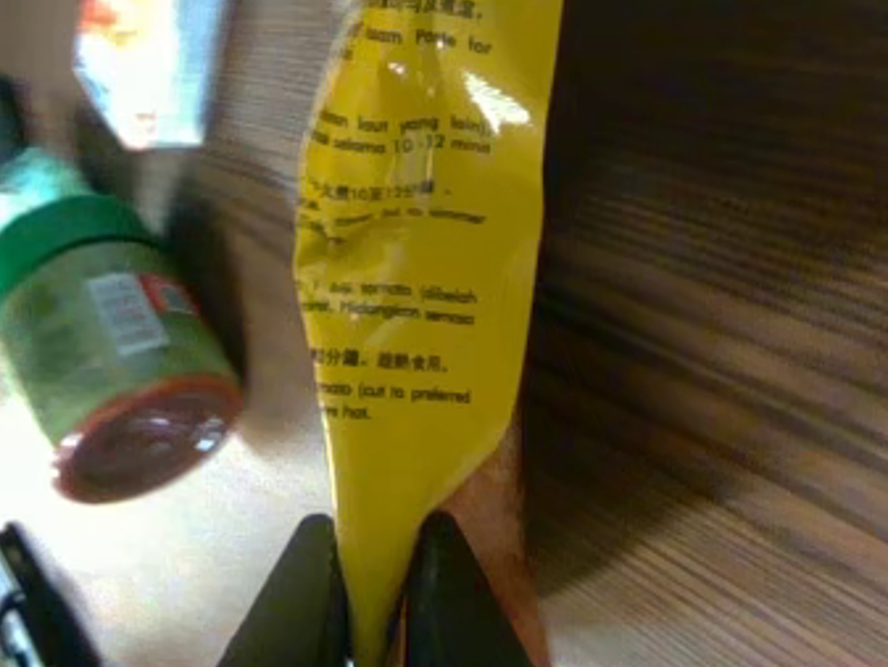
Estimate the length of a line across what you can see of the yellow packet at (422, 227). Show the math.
Actual size ≈ 2.4 cm
Edges: (300, 211), (535, 242)
Apparent size = √((535 − 300)² + (242 − 211)²) = 237 px
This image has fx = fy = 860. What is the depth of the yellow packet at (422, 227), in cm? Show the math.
Depth = focal length × actual size ÷ apparent size = 860 × 2.4 ÷ 237 = 8.7 cm
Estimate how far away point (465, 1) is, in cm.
8.8
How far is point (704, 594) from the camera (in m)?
0.148
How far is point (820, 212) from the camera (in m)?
0.122
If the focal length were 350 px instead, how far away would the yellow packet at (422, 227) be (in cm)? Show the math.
Depth = focal length × actual size ÷ apparent size = 350 × 2.4 ÷ 237 = 3.5 cm
